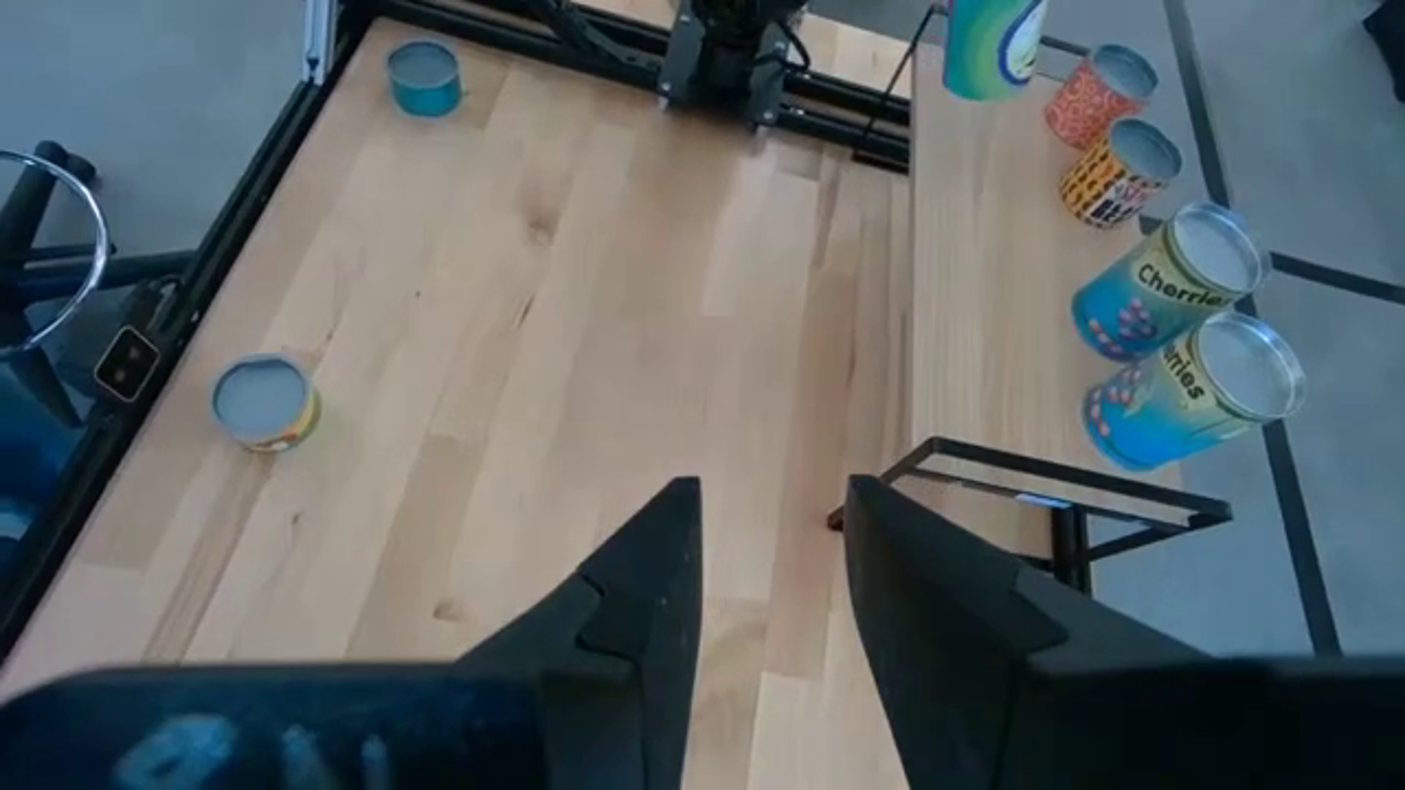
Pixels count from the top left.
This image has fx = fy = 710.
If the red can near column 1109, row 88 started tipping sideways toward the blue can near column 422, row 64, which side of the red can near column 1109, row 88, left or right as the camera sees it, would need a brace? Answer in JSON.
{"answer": "left"}

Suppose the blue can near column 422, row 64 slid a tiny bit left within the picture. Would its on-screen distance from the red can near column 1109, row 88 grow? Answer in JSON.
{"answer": "yes"}

